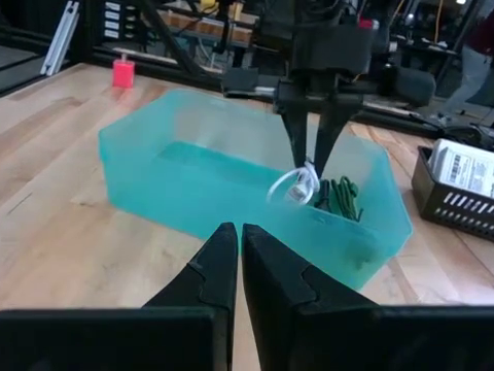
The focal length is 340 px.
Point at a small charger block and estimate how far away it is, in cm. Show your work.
Pixel: (122, 66)
Endpoints: (122, 86), (124, 54)
Size in the image = sqrt((124 - 122)**2 + (86 - 54)**2) = 32 px
Physical size ~ 5.7 cm
Distance = focal length * physical size / size in the image = 340 * 5.7 / 32 = 60.6 cm
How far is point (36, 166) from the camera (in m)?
0.335
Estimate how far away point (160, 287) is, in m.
0.237
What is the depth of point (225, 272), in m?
0.072
